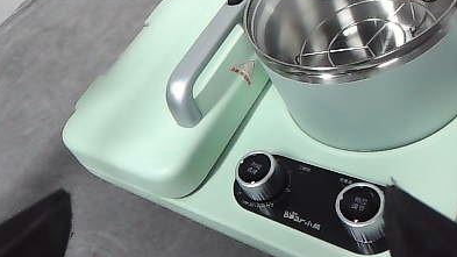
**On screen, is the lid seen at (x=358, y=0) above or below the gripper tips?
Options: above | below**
above

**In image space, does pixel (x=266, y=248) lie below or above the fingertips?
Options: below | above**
below

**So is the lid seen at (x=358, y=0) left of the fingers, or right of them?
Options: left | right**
right

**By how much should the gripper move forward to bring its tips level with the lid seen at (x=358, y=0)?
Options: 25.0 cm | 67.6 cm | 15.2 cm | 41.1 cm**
25.0 cm

